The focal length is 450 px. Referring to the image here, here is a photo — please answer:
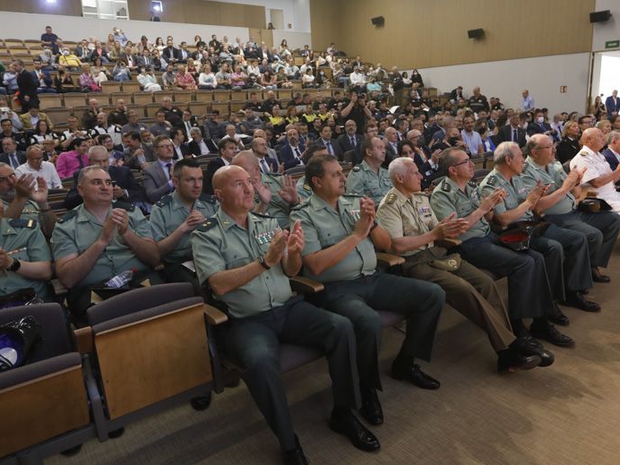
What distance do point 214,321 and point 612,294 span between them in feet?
9.39

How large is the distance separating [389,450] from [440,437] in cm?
23

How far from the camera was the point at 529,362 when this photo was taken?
7.18ft

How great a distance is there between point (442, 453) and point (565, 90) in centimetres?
1165

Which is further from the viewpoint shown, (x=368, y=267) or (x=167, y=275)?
(x=167, y=275)

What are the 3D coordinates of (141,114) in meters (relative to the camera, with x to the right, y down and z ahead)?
(-3.30, -2.32, 9.10)

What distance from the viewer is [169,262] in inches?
108

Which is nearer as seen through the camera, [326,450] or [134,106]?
[326,450]

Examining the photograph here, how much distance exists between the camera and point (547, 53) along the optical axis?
1115cm

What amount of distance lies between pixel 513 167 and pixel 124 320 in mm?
2451

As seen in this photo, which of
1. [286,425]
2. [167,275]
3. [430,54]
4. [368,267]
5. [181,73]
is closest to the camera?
[286,425]

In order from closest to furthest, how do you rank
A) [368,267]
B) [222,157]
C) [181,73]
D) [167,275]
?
[368,267], [167,275], [222,157], [181,73]

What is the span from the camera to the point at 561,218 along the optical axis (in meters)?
3.24

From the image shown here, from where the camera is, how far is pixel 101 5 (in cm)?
1411

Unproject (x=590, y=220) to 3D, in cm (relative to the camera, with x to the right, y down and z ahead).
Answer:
(213, -9, 332)

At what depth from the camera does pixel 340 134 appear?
771cm

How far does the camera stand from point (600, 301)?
3024 mm

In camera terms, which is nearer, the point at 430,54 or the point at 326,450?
the point at 326,450

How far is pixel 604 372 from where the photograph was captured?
2.26 metres

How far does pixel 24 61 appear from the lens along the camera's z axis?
11.3m

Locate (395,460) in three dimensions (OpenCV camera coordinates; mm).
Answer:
(342, 906, 1796)

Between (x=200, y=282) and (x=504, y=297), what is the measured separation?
2298 mm

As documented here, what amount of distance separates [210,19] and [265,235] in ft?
51.0
